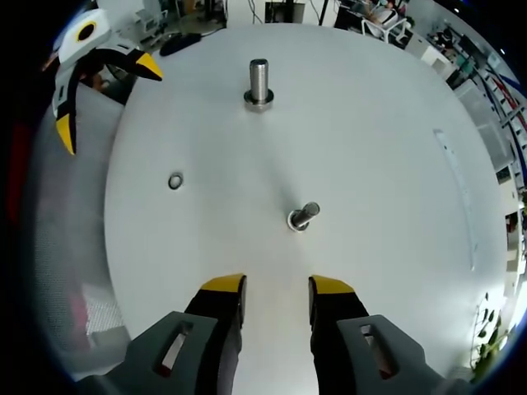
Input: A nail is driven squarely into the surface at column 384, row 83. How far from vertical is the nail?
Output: 0 degrees.
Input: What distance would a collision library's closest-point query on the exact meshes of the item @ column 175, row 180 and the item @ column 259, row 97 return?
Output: 10.5 centimetres.
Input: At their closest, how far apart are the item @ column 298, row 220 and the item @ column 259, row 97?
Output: 11.7 centimetres.
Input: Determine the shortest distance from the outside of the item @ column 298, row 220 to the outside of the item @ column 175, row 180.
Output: 11.2 centimetres.
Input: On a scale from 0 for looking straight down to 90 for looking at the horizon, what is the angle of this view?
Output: 16 degrees.
